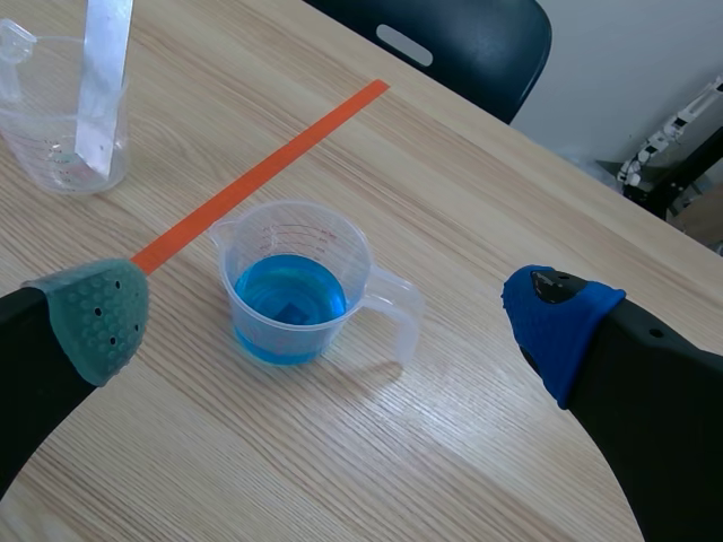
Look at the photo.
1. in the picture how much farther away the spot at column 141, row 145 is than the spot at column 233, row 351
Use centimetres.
7.7 centimetres.
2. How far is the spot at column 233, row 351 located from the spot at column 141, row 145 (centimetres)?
21.3 centimetres.
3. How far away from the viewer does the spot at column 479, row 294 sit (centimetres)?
39.5 centimetres.
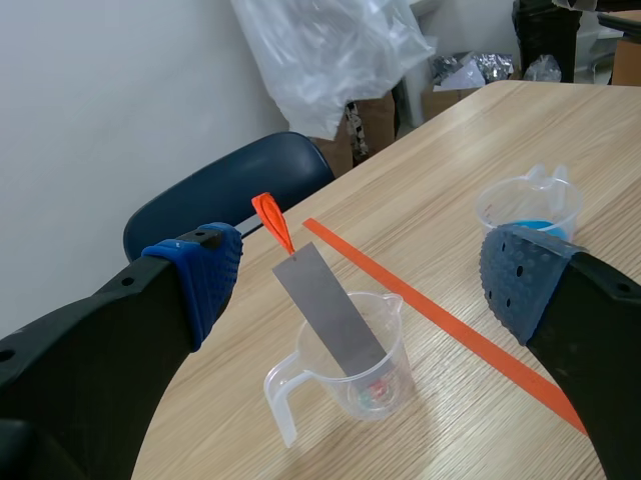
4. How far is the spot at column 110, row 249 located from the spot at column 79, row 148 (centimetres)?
26.8 centimetres.
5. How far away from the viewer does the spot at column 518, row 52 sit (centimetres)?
213.9 centimetres.
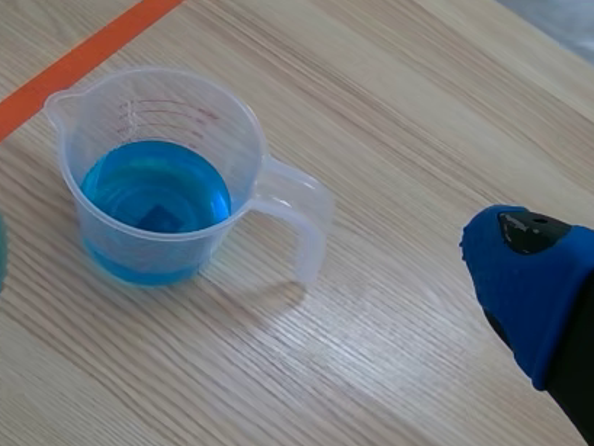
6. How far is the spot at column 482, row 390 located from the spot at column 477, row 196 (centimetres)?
13.8 centimetres.
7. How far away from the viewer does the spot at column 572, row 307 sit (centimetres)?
8.9 centimetres.
